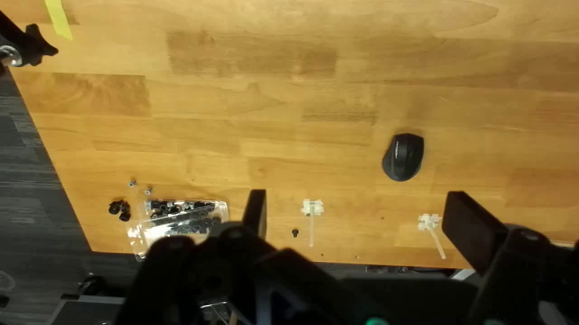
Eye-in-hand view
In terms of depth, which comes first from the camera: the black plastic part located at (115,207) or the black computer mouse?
The black computer mouse.
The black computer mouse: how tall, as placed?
About 28 millimeters.
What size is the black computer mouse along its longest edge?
About 93 millimeters.
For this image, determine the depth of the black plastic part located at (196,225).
About 723 millimeters.
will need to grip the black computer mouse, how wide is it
About 64 millimeters.
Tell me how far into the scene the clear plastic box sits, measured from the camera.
About 721 millimeters.
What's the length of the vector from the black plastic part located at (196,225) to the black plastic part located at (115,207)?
About 181 millimeters.
